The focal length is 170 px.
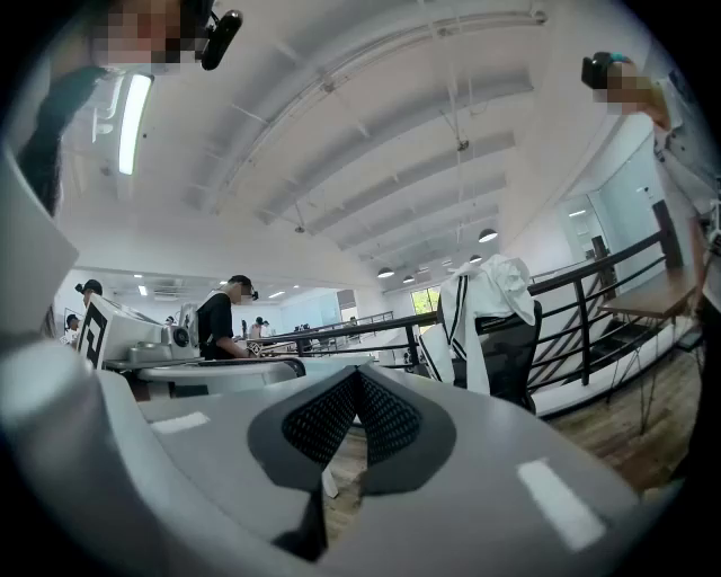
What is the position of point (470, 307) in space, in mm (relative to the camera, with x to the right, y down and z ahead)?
(354, 75, 487)

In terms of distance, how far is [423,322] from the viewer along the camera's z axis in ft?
4.492

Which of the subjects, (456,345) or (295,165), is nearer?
(456,345)

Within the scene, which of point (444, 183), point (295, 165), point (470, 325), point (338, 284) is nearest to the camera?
point (470, 325)

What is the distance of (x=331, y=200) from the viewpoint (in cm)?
349.9

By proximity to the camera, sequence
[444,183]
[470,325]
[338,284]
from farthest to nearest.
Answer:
[338,284], [444,183], [470,325]

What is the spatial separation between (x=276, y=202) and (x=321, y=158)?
129.5 centimetres

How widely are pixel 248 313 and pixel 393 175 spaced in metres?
5.385

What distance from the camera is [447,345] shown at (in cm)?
54.4

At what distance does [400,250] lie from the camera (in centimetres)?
582.4

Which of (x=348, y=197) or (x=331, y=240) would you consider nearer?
(x=348, y=197)

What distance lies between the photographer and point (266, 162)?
6.909 feet

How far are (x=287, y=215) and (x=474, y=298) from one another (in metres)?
4.030

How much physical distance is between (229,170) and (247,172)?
1.100 feet

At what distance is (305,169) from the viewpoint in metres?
2.504

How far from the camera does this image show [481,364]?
44.9 centimetres

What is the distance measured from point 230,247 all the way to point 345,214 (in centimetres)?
259.3

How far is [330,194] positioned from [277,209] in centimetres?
115.0

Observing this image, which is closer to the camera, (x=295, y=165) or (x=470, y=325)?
(x=470, y=325)

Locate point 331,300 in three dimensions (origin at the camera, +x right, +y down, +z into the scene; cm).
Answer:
(-87.5, 52.2, 531.8)

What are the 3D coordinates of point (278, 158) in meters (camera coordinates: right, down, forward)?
(-1.230, -1.917, 2.115)

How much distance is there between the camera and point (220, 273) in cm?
250.2

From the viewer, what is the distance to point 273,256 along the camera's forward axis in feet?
11.314
